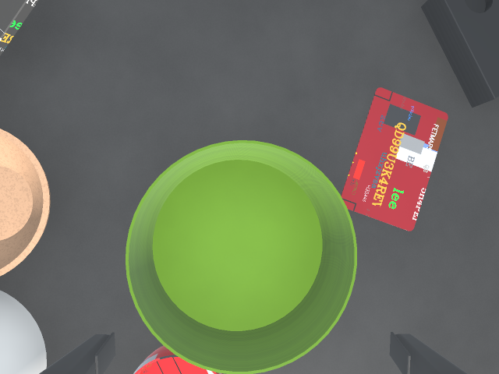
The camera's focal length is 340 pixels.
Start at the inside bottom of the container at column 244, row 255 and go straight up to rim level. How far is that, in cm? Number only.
4.7

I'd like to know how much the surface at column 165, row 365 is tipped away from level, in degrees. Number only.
0

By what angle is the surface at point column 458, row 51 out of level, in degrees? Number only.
90

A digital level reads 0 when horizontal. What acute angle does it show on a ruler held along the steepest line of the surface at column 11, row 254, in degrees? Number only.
54

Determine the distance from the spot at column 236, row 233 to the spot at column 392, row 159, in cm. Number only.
11.6

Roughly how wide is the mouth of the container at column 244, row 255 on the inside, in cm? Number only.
11.0

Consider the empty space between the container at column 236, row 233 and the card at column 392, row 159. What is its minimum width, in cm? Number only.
1.7

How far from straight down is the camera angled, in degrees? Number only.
6

